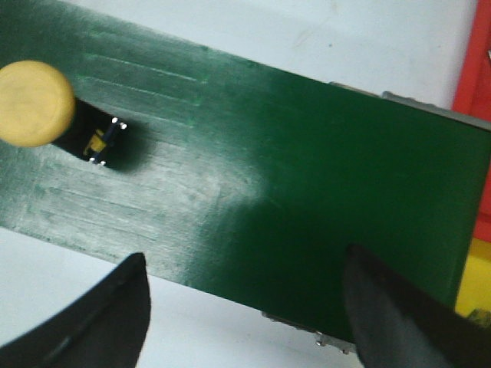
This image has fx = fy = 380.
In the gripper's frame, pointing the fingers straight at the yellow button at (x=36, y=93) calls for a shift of 7.8 cm left and 5.0 cm up.
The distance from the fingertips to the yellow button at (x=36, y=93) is 10.1 cm.
